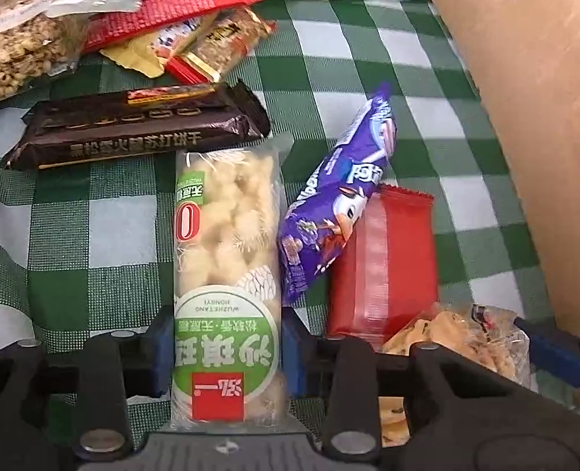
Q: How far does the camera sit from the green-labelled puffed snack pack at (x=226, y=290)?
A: Estimated at 0.139 metres.
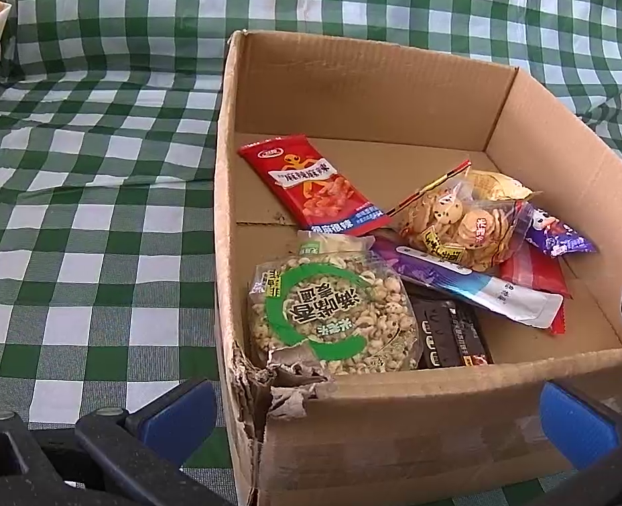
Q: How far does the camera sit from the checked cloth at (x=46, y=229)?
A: Estimated at 0.369 metres.
